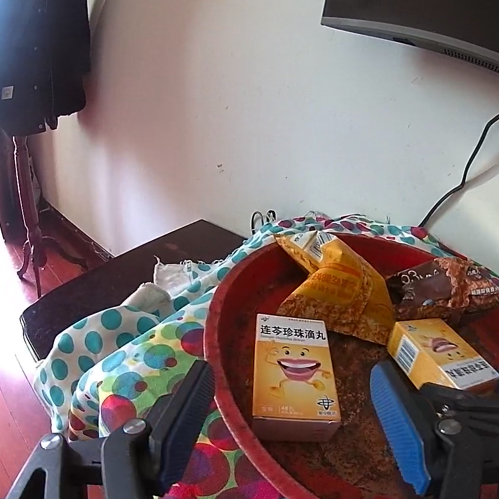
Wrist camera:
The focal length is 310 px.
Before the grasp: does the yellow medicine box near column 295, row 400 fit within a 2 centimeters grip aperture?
No.
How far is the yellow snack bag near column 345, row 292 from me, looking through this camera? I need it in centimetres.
Approximately 23.8 centimeters.
